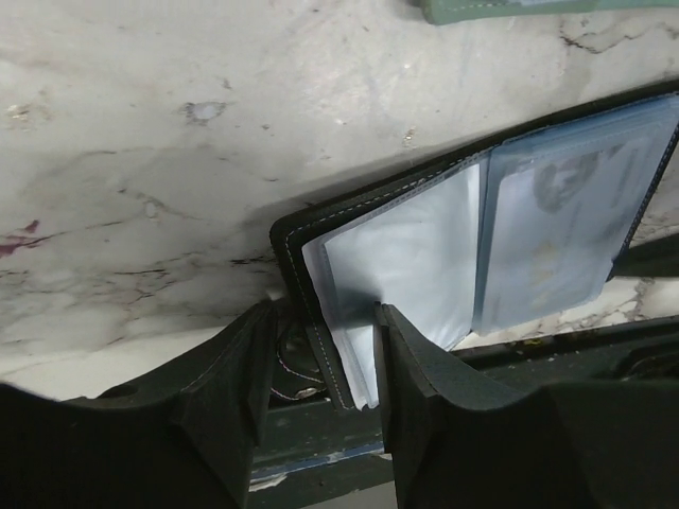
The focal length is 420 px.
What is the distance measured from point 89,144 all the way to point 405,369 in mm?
89

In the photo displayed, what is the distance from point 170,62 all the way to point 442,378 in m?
0.089

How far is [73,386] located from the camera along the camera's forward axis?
142 mm

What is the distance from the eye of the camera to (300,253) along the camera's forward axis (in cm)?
12.4

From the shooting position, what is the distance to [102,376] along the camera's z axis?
14.4 cm

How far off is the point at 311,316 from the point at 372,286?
2.3cm

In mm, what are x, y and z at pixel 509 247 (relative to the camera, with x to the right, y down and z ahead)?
(62, -5, 156)

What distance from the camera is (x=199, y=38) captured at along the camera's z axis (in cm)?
8.9

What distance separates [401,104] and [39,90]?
86 millimetres

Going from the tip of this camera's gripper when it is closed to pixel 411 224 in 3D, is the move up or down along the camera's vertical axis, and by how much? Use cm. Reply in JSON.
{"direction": "up", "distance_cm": 3.0}

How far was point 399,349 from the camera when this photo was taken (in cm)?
10.2

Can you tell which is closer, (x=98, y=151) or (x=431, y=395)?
(x=431, y=395)

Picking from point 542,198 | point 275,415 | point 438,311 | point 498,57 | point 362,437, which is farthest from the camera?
point 362,437

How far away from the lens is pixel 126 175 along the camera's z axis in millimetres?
103

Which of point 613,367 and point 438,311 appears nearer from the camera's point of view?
point 438,311

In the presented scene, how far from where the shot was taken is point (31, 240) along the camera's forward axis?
105 millimetres

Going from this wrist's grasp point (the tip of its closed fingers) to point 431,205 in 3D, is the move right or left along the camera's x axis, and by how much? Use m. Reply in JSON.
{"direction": "right", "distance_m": 0.035}

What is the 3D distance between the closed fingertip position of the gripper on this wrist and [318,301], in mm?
14

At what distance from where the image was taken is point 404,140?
124 millimetres

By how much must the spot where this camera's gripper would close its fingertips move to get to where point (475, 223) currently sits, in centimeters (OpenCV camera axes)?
(5.4, -3.2, 0.0)

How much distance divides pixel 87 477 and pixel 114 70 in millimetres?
79

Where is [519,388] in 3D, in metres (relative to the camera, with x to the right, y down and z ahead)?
(0.124, 0.091, 0.291)

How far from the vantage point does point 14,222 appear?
0.329 feet

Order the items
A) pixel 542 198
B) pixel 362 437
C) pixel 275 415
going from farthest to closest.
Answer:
pixel 362 437 > pixel 275 415 > pixel 542 198

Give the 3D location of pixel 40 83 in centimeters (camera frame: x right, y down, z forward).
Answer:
(-6.2, -3.6, 8.5)

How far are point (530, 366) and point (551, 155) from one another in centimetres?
18.6

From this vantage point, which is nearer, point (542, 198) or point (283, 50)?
point (283, 50)
